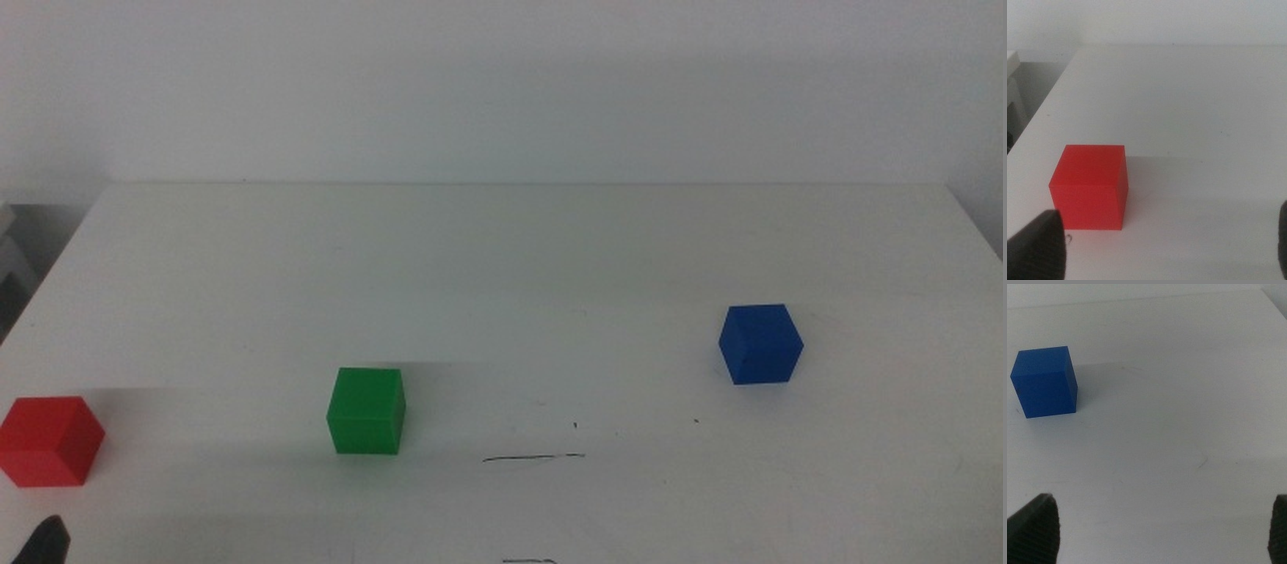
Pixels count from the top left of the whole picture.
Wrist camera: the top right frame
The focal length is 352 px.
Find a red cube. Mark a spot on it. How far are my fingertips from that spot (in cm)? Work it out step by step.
Where the fingertips would meet: at (1174, 231), depth ≈ 11.9 cm
Red cube: at (1089, 186), depth ≈ 26.8 cm
Forward = object depth − fingertip depth = 26.8 − 11.9 = 14.9 cm
Right of the fingertips ≈ -6.0 cm
Down from the fingertips ≈ 0.5 cm
Straight-line distance = √(forward² + right² + down²) = √(14.9² + (-6.0)² + 0.5²) = 16.1 cm
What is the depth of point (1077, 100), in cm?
48.4
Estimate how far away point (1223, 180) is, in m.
0.342
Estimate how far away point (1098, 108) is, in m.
0.460
